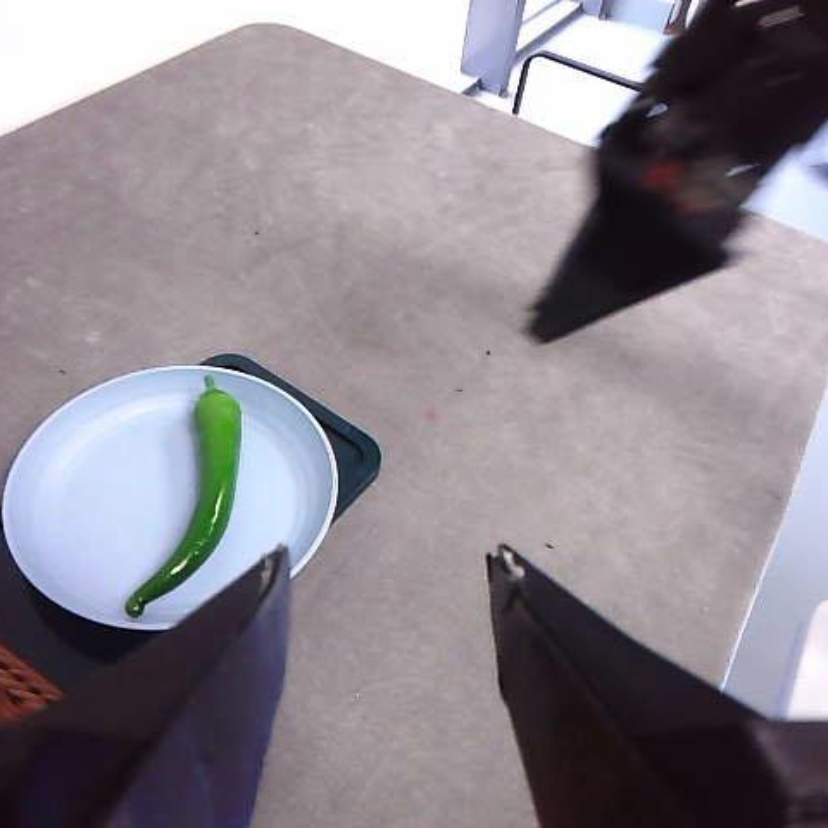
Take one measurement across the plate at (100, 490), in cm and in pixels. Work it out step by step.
Physical span ~ 20.4 cm
Opposite edges: (12, 556), (320, 428)
Span in pixels = sqrt((320 - 12)**2 + (556 - 428)**2) = 334 px
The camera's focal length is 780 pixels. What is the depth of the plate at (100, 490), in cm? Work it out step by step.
Depth = focal length * physical span / span in pixels = 780 * 20.4 / 334 = 47.6 cm
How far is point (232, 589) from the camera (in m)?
0.112
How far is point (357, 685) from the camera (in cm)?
44.7
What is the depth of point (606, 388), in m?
0.629
